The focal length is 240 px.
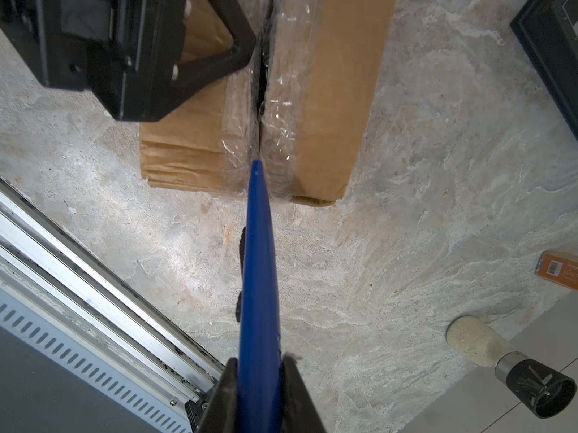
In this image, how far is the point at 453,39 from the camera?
341 mm

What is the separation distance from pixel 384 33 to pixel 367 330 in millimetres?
380

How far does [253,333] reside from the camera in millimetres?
73

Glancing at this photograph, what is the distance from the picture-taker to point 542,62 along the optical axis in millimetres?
380

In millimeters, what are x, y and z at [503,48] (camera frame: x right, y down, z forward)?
(263, -196, 364)

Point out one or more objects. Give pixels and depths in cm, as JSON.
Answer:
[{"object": "dark slit", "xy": [261, 78], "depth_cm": 15.4}]

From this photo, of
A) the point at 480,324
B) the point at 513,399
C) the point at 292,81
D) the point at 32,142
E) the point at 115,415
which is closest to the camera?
the point at 292,81

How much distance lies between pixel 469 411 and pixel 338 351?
1.074 ft

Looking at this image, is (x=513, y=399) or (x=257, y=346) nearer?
(x=257, y=346)

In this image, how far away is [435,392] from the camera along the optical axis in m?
0.491

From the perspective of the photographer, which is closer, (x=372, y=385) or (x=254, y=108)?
(x=254, y=108)

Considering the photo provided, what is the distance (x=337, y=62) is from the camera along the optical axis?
14.7 cm

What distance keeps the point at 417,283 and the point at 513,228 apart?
0.175 m

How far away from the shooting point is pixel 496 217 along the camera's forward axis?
428 mm

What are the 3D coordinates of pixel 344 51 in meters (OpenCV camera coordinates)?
(0.029, -0.085, 0.147)

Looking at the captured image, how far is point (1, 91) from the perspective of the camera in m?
0.210

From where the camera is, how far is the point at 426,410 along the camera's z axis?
1.628ft

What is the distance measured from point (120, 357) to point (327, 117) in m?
0.371
